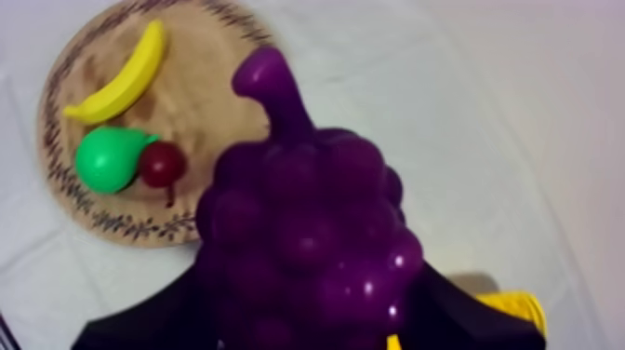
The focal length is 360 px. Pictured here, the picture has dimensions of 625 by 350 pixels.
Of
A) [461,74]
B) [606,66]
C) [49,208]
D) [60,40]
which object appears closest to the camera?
[49,208]

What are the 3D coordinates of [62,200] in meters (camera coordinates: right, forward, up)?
(-0.277, 0.313, -0.026)

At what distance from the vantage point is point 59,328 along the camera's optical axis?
29.5 cm

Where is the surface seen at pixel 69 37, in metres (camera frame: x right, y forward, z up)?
(-0.312, 0.342, 0.171)

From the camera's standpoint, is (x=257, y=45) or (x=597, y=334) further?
(x=597, y=334)

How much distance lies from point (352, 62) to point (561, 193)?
1.207 feet

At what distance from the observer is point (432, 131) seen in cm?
42.6

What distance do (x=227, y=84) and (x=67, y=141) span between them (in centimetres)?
19.5

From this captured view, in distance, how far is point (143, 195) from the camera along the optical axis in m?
0.339

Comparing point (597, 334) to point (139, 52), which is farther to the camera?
point (597, 334)

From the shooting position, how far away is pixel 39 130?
0.316 m

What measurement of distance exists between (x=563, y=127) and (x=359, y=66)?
0.349m

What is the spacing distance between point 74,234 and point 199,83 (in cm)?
21.5

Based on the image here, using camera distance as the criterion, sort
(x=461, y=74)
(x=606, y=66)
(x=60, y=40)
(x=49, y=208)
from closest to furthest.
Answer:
(x=49, y=208), (x=60, y=40), (x=461, y=74), (x=606, y=66)

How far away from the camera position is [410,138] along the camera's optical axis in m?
0.418

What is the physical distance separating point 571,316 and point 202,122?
1.960 feet

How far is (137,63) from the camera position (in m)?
0.328

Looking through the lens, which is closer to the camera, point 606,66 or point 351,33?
point 351,33

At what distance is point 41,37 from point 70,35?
47 mm

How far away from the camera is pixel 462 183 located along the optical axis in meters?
0.425

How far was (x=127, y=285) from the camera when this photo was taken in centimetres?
32.4

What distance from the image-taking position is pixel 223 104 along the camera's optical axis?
37.2cm

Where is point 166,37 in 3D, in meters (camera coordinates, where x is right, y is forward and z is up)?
(-0.180, 0.369, 0.161)
